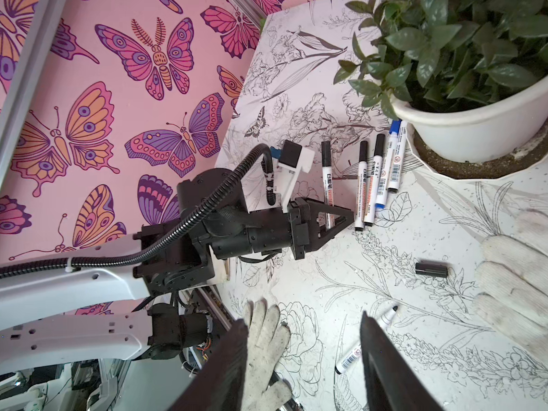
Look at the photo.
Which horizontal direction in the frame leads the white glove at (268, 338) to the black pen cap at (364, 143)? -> right
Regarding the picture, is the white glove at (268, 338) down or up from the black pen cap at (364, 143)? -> down
